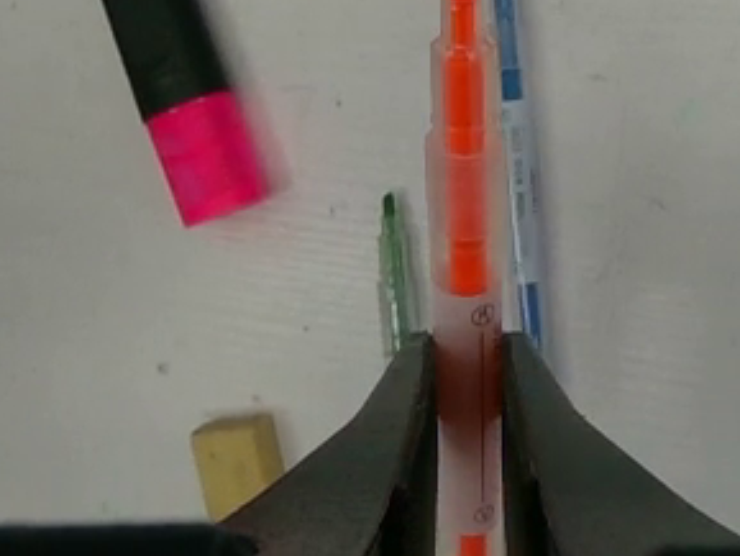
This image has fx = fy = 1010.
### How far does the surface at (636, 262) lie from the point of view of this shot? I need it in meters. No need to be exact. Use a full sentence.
In camera coordinates, the surface at (636, 262) has a depth of 0.26 m.

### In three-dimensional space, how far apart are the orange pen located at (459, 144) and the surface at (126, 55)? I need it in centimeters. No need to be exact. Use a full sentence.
The distance separating the orange pen located at (459, 144) and the surface at (126, 55) is roughly 19 cm.

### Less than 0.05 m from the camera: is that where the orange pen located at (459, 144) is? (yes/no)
no

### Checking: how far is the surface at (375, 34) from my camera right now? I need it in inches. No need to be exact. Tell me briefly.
The surface at (375, 34) sits 11 in from the camera.

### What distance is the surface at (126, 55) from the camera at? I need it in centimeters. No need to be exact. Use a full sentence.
In this image, the depth of the surface at (126, 55) is roughly 29 cm.

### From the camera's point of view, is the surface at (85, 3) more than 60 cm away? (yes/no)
no

